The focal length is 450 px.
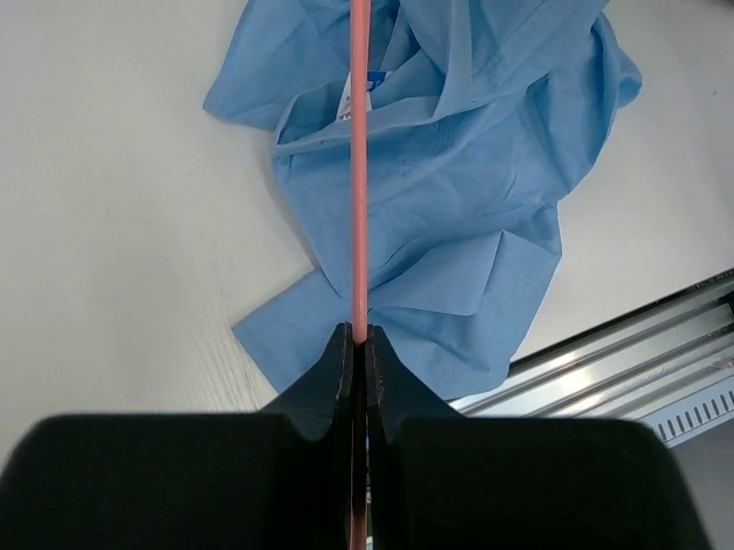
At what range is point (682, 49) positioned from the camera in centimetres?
49.3

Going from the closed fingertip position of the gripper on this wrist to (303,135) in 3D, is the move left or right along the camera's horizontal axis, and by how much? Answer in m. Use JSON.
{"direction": "left", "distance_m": 0.053}

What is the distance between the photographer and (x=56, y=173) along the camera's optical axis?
1.264 ft

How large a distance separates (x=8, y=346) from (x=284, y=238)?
0.803ft

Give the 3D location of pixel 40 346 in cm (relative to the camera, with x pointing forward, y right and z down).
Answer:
(37.1, -27.5, 5.7)

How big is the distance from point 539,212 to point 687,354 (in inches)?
8.70

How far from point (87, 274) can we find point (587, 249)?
0.471 meters

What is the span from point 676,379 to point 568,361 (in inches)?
4.78

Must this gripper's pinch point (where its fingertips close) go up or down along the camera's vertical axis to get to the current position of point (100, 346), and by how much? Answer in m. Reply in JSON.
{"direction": "down", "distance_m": 0.038}

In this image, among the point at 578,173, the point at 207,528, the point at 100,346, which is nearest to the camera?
the point at 207,528

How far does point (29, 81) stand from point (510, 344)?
0.488 metres

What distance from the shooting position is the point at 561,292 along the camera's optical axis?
1.457ft

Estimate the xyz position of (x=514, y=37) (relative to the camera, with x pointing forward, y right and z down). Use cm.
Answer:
(34.4, 11.3, -18.8)

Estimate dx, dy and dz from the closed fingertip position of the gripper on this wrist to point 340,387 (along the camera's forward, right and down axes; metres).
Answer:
(-0.057, -0.004, 0.003)

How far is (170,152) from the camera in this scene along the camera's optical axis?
0.401 meters

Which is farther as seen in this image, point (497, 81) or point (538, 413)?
point (538, 413)

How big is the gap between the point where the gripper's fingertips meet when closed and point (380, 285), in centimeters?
25.5

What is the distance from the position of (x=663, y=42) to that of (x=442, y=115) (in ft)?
1.155

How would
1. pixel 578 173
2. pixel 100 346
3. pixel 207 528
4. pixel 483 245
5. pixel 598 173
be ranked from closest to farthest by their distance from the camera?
1. pixel 207 528
2. pixel 483 245
3. pixel 100 346
4. pixel 578 173
5. pixel 598 173

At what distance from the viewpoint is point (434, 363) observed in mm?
397

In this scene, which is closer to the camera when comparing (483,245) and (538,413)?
(483,245)

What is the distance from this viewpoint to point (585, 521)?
0.098 ft

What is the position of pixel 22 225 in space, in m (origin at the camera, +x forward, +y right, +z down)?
(0.377, -0.296, -0.046)

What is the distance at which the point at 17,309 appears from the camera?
371mm

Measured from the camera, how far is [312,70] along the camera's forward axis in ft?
1.361

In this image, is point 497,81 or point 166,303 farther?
point 166,303

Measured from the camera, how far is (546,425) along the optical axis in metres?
0.034
